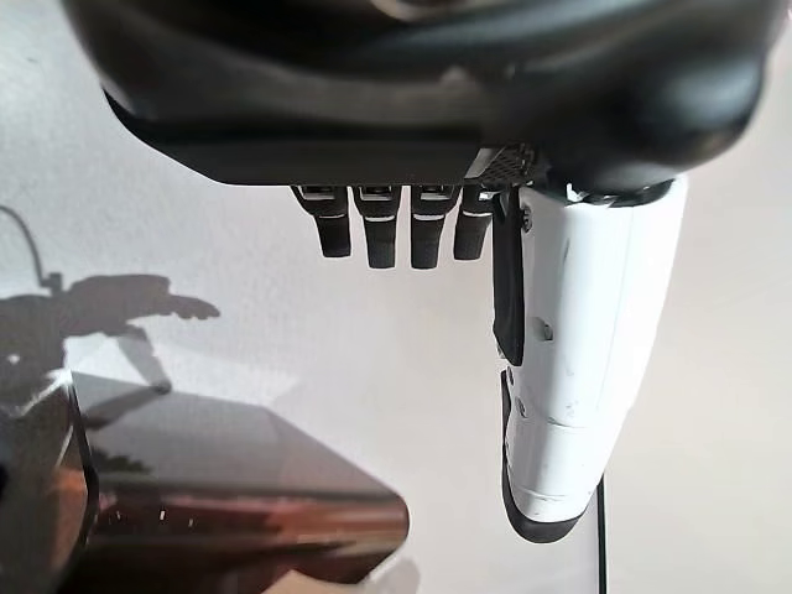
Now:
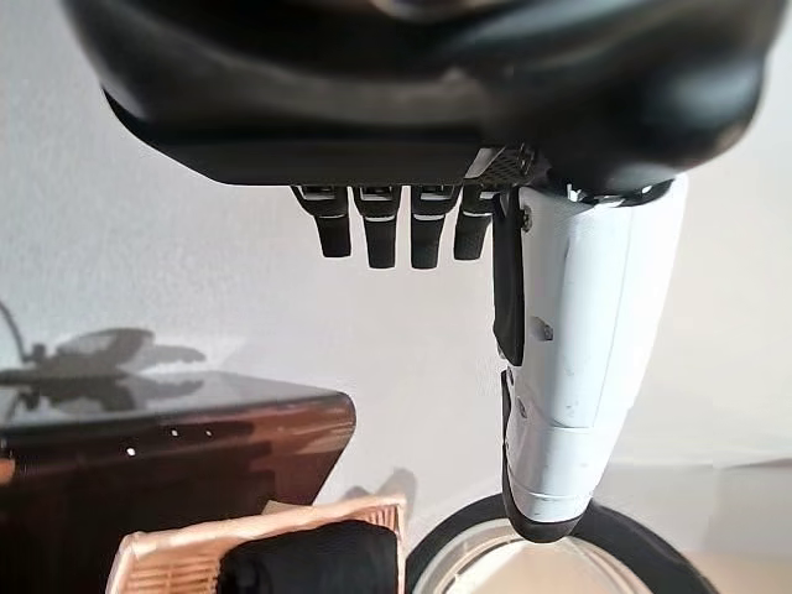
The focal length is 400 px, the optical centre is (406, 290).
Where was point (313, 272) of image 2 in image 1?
[385, 335]
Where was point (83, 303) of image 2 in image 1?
[178, 324]
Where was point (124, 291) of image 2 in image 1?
[216, 320]
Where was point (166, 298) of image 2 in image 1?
[250, 334]
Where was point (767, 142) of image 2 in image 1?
out of view
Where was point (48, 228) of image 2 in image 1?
[171, 246]
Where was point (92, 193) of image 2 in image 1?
[217, 221]
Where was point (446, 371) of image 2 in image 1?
[484, 467]
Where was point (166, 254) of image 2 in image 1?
[262, 291]
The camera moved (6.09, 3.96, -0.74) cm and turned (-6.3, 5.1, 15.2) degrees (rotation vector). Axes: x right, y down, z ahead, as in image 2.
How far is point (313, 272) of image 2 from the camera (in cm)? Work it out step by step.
Match in image 1: (385, 335)
Lens distortion: small
Without the rotation = (385, 335) rotated by (6.3, -5.1, -15.2) degrees = (356, 300)
Disparity in x = 356 - 313 = 43 px
Pixels from centre = 356 - 406 = -50 px
Depth = (focal length · move right - pixels from centre · move ahead) / disparity = (400 · 6.09 - (-50) · (-0.74)) / 43 = (2436 - 37) / 43 = 2399 / 43 = 55.8 cm
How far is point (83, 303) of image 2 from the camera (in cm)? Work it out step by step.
Match in image 1: (178, 324)
Lens distortion: small
Without the rotation = (178, 324) rotated by (6.3, -5.1, -15.2) degrees = (144, 347)
Disparity in x = 144 - 83 = 61 px
Pixels from centre = 144 - 406 = -262 px
Depth = (focal length · move right - pixels from centre · move ahead) / disparity = (400 · 6.09 - (-262) · (-0.74)) / 61 = (2436 - 193.88) / 61 = 2242.12 / 61 = 36.8 cm
